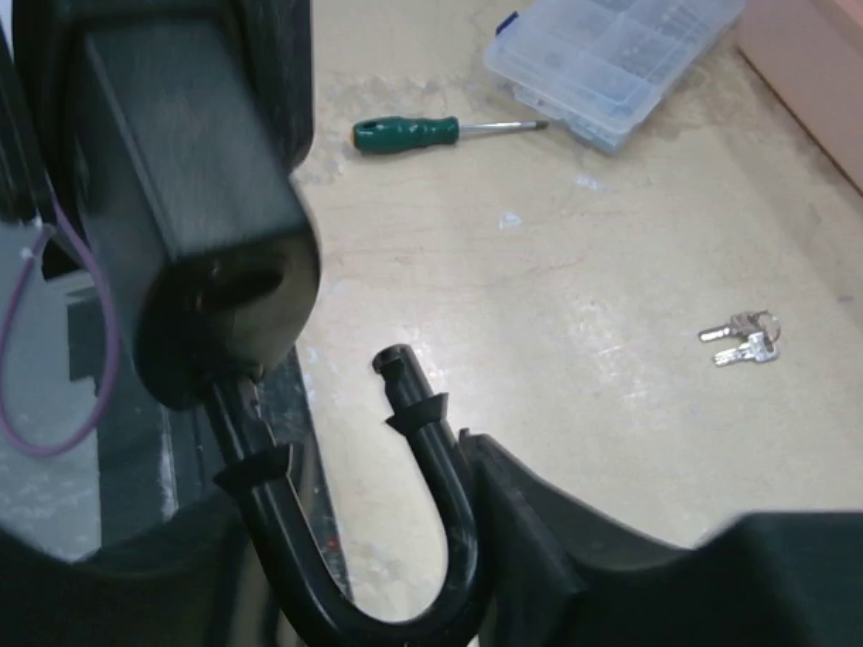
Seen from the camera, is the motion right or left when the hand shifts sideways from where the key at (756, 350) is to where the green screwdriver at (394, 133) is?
left
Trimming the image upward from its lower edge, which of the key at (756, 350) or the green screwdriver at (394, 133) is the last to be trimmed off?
the green screwdriver
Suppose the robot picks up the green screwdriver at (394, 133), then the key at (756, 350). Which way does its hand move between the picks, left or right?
right
